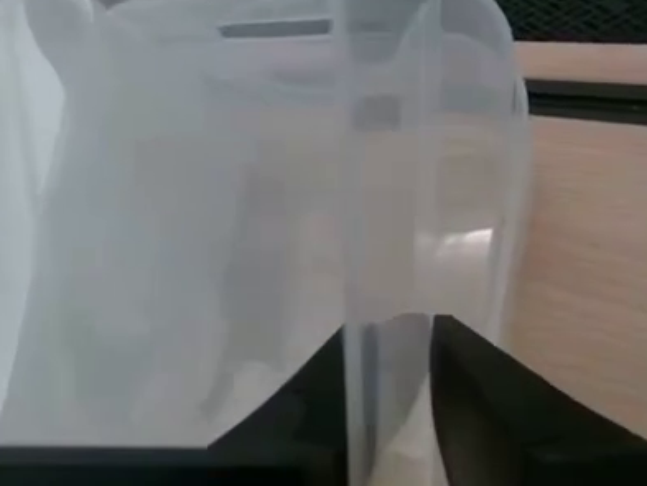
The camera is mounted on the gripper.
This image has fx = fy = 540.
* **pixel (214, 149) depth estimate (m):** 0.262
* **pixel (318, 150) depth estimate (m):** 0.243
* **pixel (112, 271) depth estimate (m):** 0.265
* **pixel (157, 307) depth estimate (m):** 0.256
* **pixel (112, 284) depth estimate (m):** 0.264
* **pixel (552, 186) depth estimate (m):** 0.216
